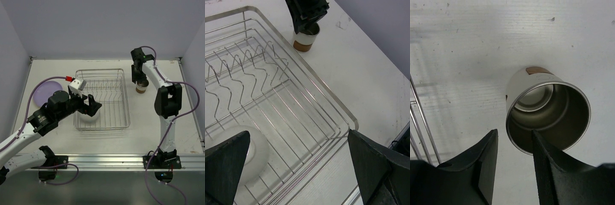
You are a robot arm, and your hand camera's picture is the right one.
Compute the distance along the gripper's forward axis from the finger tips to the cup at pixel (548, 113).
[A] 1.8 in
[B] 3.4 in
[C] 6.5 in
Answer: A
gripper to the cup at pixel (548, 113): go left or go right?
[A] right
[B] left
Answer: A
